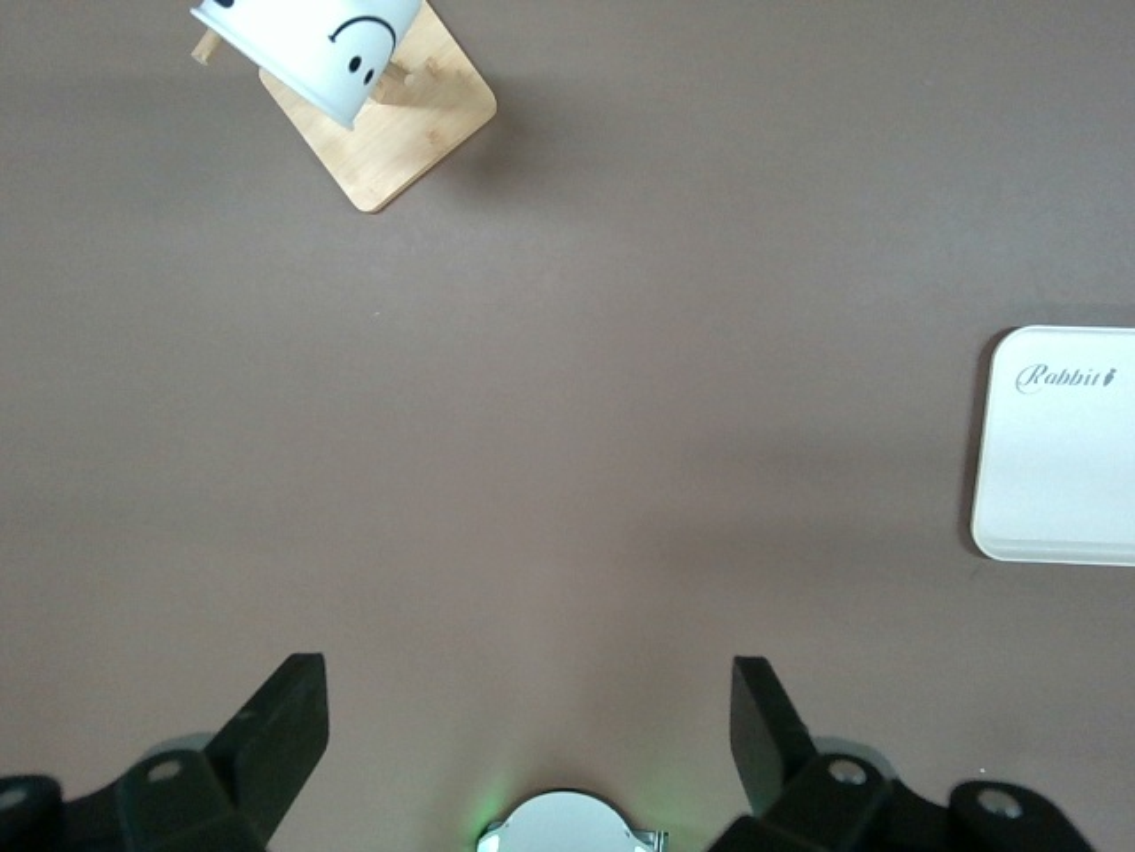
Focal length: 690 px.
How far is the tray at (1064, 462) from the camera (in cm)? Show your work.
Actual span ≈ 22.2 cm
Edges: (1051, 563), (1057, 327)
Span in the image = sqrt((1057 - 1051)^2 + (563 - 327)^2) = 236 px
Depth = focal length * actual span / span in the image = 690 * 22.2 / 236 = 64.9 cm
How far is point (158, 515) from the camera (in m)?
0.693
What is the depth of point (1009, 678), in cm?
67.6
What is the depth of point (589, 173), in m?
0.621
